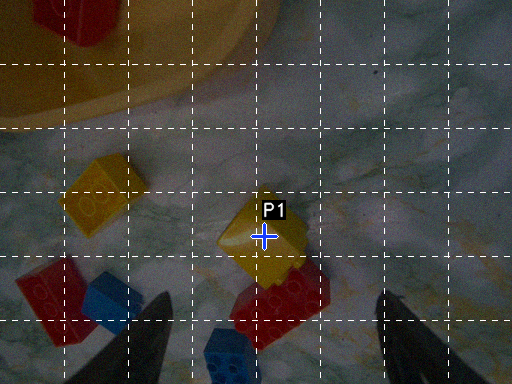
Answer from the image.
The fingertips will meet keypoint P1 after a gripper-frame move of 2 mm to the left, 1 mm up and 36 mm forward.
